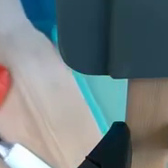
Based on this photo, what's the distance between the grey-headed spatula at (167, 0) and pixel (83, 55)? Tell me briefly. Answer: Straight line: 0.030 m.
How much distance separates the camera from pixel (16, 122)? Tell me briefly. Answer: Somewhere near 0.365 m.
Which is at a greater distance from the camera, pixel (77, 128) or the grey-headed spatula at (167, 0)? Tell me briefly. Answer: Pixel (77, 128) is further away.
Tell me the distance between the camera and pixel (119, 83). Tell me briefly. Answer: It's about 0.359 m away.
Pixel (61, 80) — depth? Tell me briefly. Answer: The depth is 0.374 m.
Pixel (15, 44) farther than pixel (83, 55) by? Tell me briefly. Answer: 0.311 m behind.
distance camera pixel (86, 110)
Tell me briefly. Answer: About 0.356 m from the camera.
